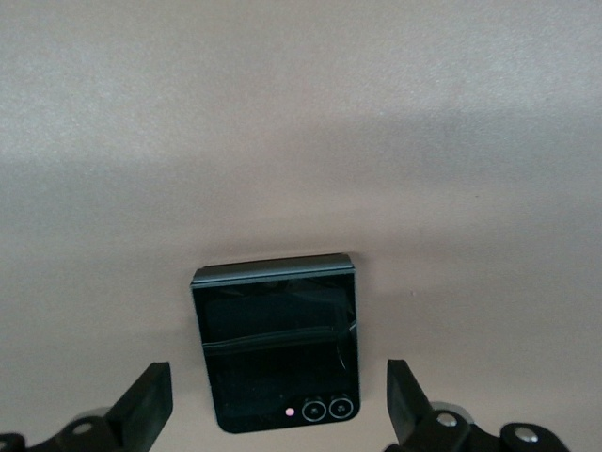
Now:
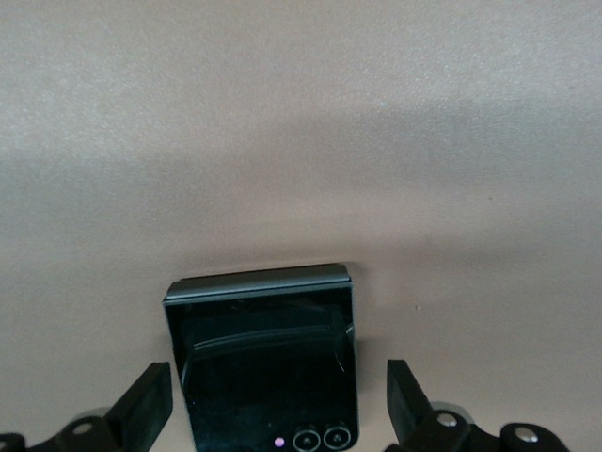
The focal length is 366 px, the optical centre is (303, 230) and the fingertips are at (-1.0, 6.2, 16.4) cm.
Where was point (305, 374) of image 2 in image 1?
[313, 351]
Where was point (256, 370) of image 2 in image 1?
[270, 347]
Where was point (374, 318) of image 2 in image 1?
[374, 303]
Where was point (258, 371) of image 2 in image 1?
[272, 348]
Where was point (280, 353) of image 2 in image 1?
[292, 332]
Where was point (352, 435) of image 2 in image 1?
[354, 406]
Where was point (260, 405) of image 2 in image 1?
[273, 378]
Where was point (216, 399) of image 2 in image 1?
[235, 373]
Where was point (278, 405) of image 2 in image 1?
[289, 378]
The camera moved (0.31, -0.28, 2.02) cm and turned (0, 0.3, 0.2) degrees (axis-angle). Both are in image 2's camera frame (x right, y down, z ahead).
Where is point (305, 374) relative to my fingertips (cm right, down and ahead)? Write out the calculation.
Match in image 1: (313, 351)
Lens distortion: small
With the camera's turn undone = (313, 351) rotated by (0, -0.3, -0.2) degrees = (312, 351)
Parallax in y = 351 - 374 = -23 px
Pixels from centre = 351 - 230 = 121 px
Depth = (focal length × move down - pixels from centre × move ahead) / parallax = (366 × (-0.28) - 121 × 2.02) / (-23) = (-102.48 - 244.42) / (-23) = -346.9 / (-23) = 15.1 cm
Right of the camera = (x - centre x) × depth / focal length = (305 - 303) × 15.1 / 366 = 0.1 cm
Down from the camera = (y - centre y) × depth / focal length = (374 - 230) × 15.1 / 366 = 5.9 cm
From the fingertips = (right, down, depth) - fingertips = (0.1, 5.9, 15.1) - (-1.0, 6.2, 16.4) = (1.1, -0.3, -1.3) cm
Between the fingers? yes
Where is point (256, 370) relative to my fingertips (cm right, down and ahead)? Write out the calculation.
Match in image 1: (270, 347)
Lens distortion: small
With the camera's turn undone = (270, 347) rotated by (0, -0.3, -0.2) degrees = (268, 347)
Parallax in y = 347 - 370 = -23 px
Pixels from centre = 347 - 230 = 117 px
Depth = (focal length × move down - pixels from centre × move ahead) / parallax = (366 × (-0.28) - 117 × 2.02) / (-23) = (-102.48 - 236.34) / (-23) = -338.82 / (-23) = 14.7 cm
Right of the camera = (x - centre x) × depth / focal length = (256 - 303) × 14.7 / 366 = -1.9 cm
Down from the camera = (y - centre y) × depth / focal length = (370 - 230) × 14.7 / 366 = 5.6 cm
From the fingertips = (right, down, depth) - fingertips = (-1.9, 5.6, 14.7) - (-1.0, 6.2, 16.4) = (-0.9, -0.6, -1.7) cm
Between the fingers? yes
